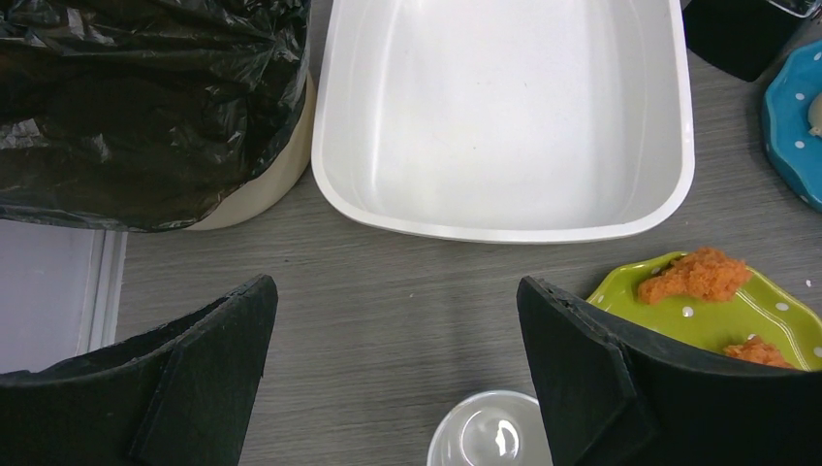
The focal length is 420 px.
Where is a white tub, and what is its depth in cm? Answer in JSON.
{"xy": [503, 130], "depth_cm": 39.2}
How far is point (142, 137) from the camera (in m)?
0.222
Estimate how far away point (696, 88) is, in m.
0.387
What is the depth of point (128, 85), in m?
0.197
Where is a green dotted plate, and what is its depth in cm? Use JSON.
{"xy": [711, 325], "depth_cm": 31.7}
